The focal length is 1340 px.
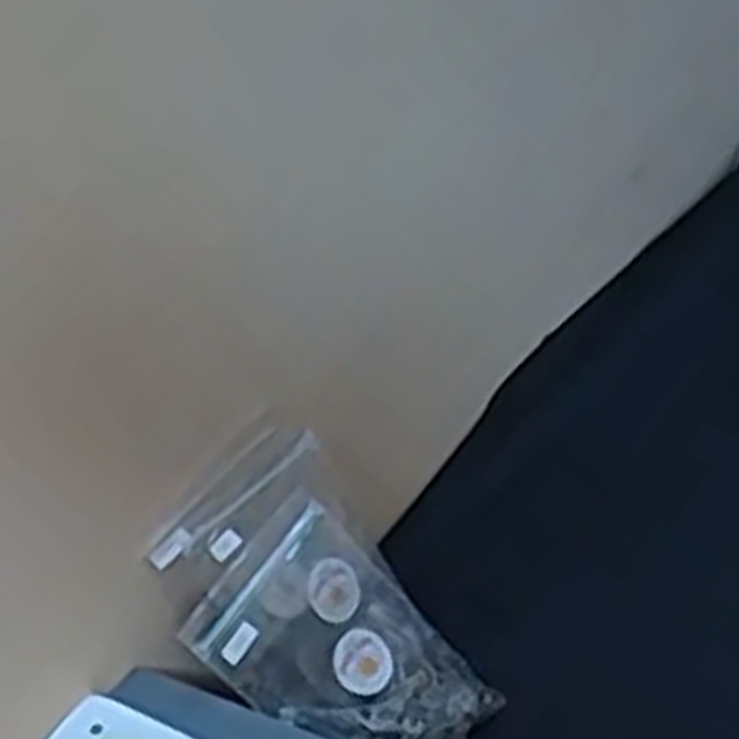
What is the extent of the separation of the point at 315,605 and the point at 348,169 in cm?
80.1

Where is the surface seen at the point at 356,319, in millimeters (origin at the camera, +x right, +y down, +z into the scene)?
(-12, -54, 1525)

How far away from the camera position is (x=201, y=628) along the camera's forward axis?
58.5cm

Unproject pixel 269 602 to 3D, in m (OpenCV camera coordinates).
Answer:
(-0.046, 0.108, 0.623)

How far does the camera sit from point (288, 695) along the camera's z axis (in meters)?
0.59

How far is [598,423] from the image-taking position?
6.728 ft

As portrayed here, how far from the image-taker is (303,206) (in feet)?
4.57

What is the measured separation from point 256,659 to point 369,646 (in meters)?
0.05

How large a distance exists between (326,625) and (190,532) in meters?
0.08

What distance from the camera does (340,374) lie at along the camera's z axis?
1.62 metres

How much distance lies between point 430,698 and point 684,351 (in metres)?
1.37

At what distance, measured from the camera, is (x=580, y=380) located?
6.618ft

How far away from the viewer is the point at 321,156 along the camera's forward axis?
54.04 inches

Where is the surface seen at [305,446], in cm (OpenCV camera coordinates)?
(-3.1, 3.8, 66.1)

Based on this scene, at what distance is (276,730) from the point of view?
0.56 metres

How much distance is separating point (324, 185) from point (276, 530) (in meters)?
0.79

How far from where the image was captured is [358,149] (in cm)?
134.2
